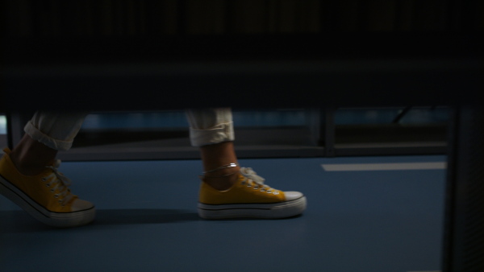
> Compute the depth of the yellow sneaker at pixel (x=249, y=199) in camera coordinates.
roughly 4.9 feet
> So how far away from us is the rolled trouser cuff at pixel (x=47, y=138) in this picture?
roughly 4.6 feet
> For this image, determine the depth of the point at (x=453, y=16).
roughly 2.7 feet
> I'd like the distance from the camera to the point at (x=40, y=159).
roughly 4.7 feet
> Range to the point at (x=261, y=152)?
roughly 7.2 feet
